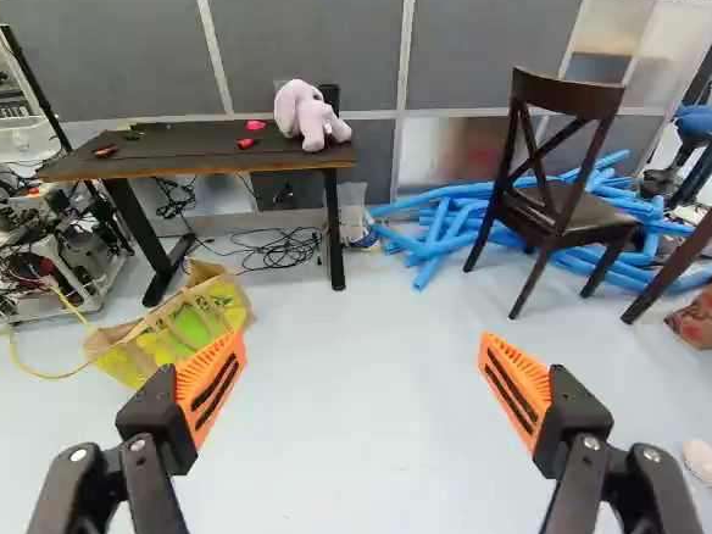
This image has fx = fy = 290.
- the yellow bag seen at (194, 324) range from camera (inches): 41.9
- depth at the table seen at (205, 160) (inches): 40.6
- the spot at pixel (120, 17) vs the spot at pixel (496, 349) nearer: spot at pixel (496, 349)
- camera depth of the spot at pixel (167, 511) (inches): 3.3
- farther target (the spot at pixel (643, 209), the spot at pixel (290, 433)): spot at pixel (643, 209)
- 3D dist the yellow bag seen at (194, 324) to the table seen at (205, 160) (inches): 23.0
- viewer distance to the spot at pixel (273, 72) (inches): 53.5
